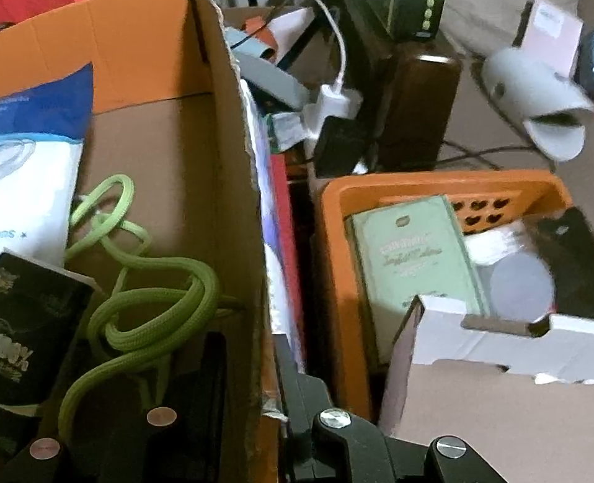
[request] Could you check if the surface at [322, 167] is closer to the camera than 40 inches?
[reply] yes
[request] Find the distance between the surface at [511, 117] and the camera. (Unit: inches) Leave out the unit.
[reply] 20.6
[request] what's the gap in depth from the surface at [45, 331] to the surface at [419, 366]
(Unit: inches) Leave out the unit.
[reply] 4.2
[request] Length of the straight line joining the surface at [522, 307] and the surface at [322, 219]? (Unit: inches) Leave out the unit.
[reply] 6.4
